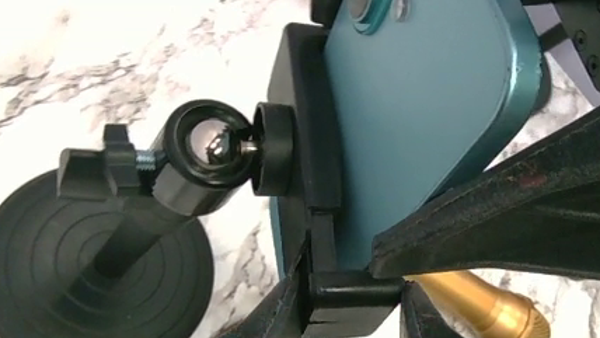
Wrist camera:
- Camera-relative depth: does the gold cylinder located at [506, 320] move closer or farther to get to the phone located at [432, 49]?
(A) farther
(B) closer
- B
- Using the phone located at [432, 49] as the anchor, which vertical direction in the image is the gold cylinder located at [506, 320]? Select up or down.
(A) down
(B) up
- A
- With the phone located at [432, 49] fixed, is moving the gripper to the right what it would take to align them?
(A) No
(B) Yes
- B
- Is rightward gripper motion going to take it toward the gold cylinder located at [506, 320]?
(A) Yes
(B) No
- A
